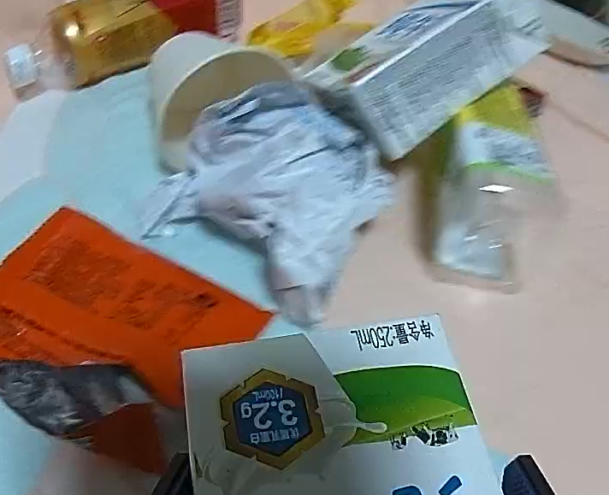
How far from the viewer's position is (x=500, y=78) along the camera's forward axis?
0.23m

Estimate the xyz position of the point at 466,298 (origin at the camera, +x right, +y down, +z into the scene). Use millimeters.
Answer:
(69, 21, 216)

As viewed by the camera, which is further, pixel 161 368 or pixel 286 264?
pixel 286 264

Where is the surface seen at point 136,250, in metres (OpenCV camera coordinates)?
(-0.068, 0.000, 0.208)

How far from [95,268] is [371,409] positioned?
0.14 m

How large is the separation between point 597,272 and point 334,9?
26.3cm

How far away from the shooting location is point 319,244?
0.622 ft

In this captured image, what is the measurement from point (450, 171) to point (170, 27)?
250 mm

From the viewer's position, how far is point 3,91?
345 mm

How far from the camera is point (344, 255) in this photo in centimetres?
19.1

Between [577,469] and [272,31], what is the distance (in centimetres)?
30.3

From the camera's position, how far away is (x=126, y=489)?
0.490ft

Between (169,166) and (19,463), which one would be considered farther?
(169,166)

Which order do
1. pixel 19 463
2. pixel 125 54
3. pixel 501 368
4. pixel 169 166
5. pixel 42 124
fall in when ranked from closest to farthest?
pixel 19 463 → pixel 501 368 → pixel 169 166 → pixel 42 124 → pixel 125 54

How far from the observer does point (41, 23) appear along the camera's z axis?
14.19 inches

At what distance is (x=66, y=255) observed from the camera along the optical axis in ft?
0.66

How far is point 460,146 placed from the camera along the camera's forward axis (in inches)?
8.27

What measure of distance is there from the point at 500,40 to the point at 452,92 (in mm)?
39

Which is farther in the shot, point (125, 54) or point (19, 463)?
point (125, 54)

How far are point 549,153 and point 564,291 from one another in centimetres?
12.5

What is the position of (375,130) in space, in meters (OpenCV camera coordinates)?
(0.030, -0.051, 0.221)

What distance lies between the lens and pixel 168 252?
229 mm

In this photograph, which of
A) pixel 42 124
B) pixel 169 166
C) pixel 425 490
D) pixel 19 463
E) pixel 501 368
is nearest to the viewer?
pixel 425 490
